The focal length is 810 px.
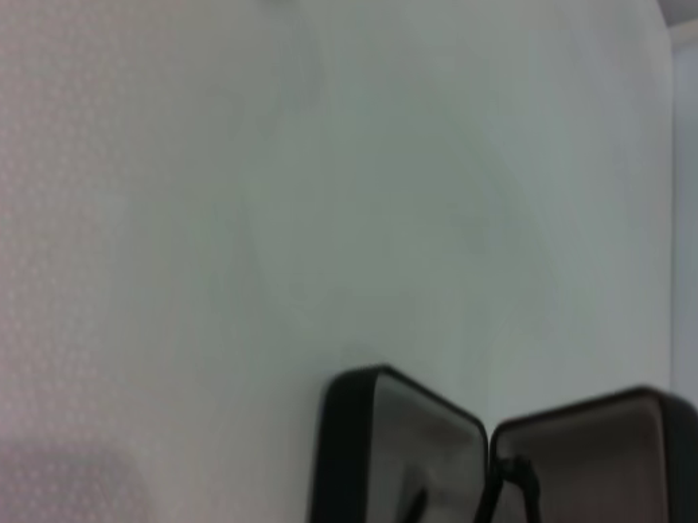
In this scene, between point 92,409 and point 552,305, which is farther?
point 552,305

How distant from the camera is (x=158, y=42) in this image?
0.530 ft

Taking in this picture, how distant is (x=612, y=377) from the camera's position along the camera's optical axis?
40.6 centimetres

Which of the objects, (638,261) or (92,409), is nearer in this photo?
(92,409)

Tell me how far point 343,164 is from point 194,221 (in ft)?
0.202

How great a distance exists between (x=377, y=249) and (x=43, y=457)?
0.116 metres

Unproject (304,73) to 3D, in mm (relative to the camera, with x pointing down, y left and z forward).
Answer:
(-47, 11, 204)

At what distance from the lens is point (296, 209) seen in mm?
194

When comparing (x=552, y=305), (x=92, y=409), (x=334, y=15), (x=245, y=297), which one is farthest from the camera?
(x=552, y=305)

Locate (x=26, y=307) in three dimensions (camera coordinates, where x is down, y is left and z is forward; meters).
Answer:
(0.007, 0.050, 0.128)

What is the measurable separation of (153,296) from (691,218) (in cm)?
50.3

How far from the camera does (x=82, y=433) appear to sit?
0.134 metres

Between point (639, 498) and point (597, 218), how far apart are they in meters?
0.255

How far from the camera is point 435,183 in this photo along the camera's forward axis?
0.260 meters

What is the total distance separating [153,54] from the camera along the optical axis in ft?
0.525

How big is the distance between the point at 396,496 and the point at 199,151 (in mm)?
93

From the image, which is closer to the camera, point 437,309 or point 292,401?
point 292,401

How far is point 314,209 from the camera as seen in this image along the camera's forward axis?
7.86 inches

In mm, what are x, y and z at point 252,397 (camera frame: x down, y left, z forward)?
(28, 20, 171)

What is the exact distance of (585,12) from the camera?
1.494ft

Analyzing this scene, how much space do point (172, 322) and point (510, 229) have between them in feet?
0.613

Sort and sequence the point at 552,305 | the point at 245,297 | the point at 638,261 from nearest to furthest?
the point at 245,297, the point at 552,305, the point at 638,261

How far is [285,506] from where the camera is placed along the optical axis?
0.175 m
